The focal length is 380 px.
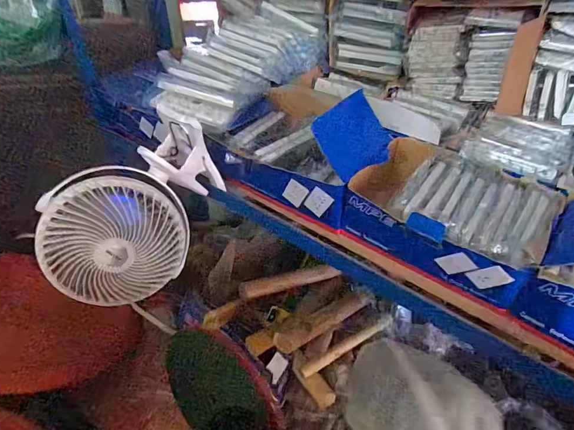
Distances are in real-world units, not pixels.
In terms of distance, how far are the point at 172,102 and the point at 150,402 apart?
85.0cm

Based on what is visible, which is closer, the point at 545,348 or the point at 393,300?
the point at 545,348

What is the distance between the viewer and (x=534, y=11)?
505 millimetres

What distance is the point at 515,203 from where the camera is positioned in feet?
1.462

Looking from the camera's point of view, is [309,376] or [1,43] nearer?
[1,43]

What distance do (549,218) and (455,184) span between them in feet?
0.345

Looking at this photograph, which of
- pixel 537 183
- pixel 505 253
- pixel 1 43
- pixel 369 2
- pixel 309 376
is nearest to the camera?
pixel 505 253

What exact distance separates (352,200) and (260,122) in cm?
23.1

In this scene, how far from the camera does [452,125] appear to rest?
0.572m

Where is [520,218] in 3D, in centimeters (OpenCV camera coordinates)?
(26.1, 0.3, 42.7)

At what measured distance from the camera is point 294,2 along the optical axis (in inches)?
28.88

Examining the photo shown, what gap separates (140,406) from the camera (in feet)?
3.397

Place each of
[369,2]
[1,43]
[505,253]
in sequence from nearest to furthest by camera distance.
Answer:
1. [505,253]
2. [1,43]
3. [369,2]

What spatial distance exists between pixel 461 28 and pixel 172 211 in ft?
1.585

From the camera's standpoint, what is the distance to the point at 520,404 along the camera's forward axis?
0.740m

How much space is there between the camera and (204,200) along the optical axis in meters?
0.956

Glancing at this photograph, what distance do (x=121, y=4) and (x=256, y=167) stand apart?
0.656m

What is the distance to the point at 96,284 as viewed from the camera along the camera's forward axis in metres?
0.493

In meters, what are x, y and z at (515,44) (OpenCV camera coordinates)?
(0.311, -0.233, 0.522)

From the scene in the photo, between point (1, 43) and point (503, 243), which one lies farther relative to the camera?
point (1, 43)

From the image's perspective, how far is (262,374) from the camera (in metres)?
0.780

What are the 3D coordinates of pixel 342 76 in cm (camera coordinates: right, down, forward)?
(10.5, -26.1, 72.3)

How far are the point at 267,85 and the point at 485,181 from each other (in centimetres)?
37.4
